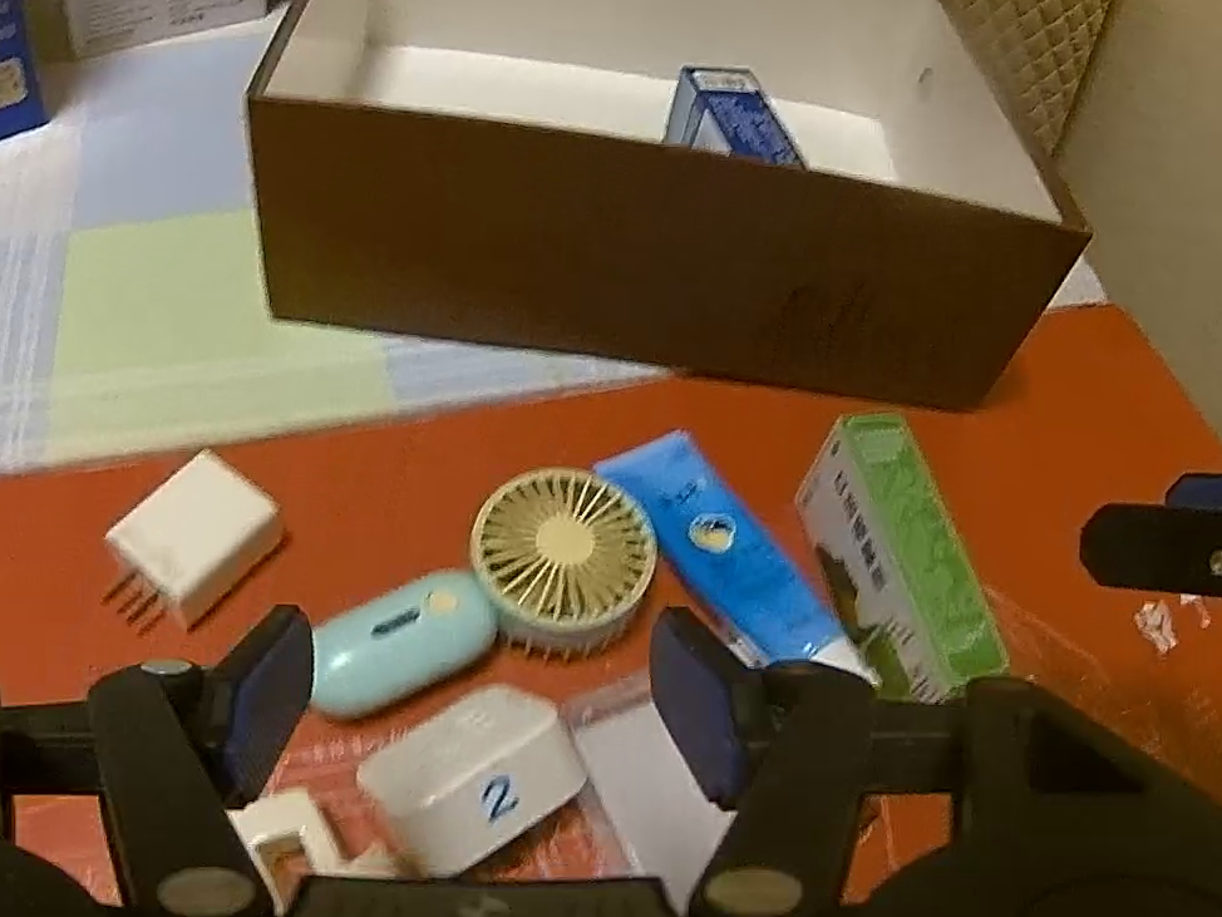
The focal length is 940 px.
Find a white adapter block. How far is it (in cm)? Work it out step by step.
Position in the image: (205, 527)
Edge pixels: (158, 489), (242, 577)
Apparent size = sqrt((242 - 158)**2 + (577 - 489)**2) = 122 px
True size ~ 4.4 cm
Depth = focal length * true size / apparent size = 940 * 4.4 / 122 = 33.9 cm
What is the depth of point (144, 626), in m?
0.32
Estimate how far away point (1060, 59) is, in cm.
82.4
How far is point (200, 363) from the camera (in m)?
0.39
